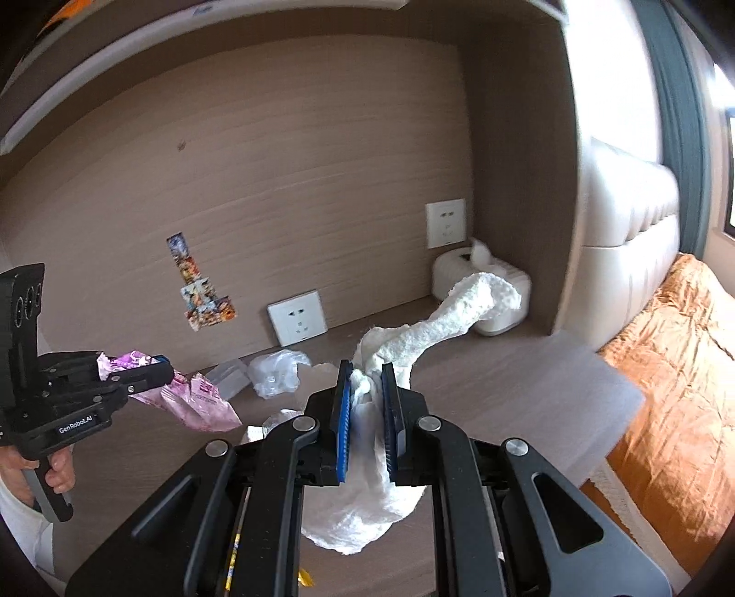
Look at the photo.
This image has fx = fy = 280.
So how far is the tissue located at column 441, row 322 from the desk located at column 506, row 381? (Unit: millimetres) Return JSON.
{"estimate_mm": 292}
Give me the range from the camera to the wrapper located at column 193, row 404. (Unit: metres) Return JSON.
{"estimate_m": 0.168}
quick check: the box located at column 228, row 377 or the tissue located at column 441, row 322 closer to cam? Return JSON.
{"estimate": "tissue"}
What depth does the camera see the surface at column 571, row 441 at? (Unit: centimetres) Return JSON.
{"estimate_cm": 24.1}
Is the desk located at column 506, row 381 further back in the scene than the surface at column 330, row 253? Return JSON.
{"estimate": false}
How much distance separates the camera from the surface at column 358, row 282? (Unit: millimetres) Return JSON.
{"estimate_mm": 488}
